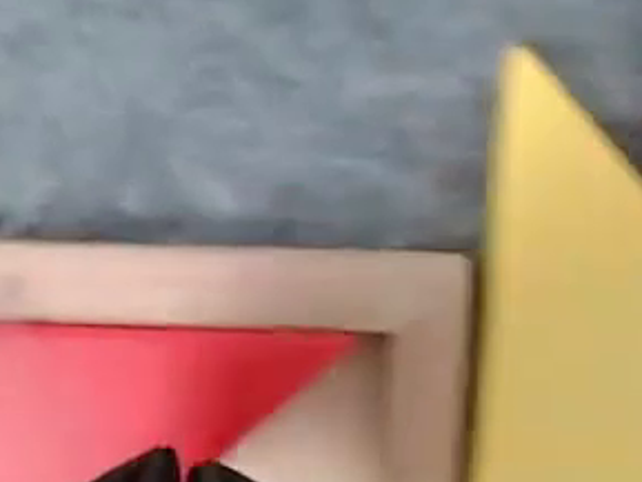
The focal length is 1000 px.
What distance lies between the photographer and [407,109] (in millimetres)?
145

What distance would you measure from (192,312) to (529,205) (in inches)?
1.91

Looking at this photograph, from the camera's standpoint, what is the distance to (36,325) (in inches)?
5.31

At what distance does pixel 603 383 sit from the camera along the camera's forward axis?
141 millimetres

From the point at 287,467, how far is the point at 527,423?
0.114 ft

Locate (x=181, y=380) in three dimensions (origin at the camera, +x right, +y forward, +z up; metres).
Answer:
(-0.019, 0.134, -0.019)

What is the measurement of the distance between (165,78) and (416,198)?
0.04 meters

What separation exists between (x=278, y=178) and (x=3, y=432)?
5.2 centimetres

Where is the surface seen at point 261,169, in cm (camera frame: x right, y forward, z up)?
(-0.9, 14.4, 1.0)

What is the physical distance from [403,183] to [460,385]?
0.03 meters

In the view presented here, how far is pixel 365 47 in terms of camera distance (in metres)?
0.14

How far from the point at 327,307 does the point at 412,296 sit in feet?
0.04

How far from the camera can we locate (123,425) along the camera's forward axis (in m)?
0.14

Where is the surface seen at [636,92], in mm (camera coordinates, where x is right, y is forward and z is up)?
(44, 145, 20)

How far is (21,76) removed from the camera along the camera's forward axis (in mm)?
143

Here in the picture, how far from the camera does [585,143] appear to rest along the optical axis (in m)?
0.14

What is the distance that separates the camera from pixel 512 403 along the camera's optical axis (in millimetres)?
141

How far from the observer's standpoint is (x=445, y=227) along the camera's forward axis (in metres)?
0.14
